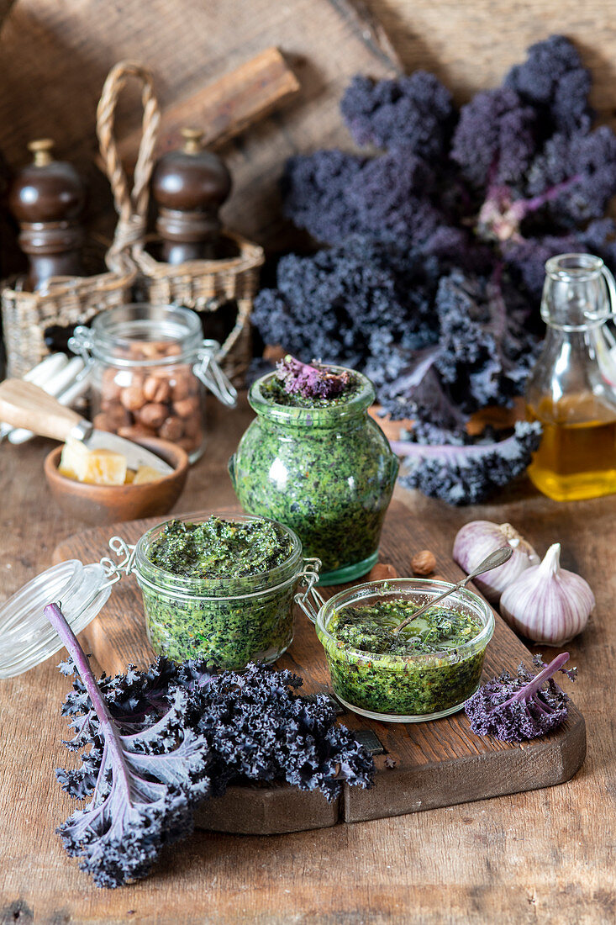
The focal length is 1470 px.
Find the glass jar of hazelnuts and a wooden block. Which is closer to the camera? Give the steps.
Glass jar of hazelnuts: pixel (152, 373), depth ~ 116.2 cm
Wooden block: pixel (409, 746), depth ~ 84.4 cm
Comparison: 84.4 < 116.2
Closer to the camera: wooden block
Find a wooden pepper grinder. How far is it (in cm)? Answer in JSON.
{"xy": [49, 215], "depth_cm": 120.4}
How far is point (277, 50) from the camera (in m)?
1.311
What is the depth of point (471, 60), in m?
1.340
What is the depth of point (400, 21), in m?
1.334
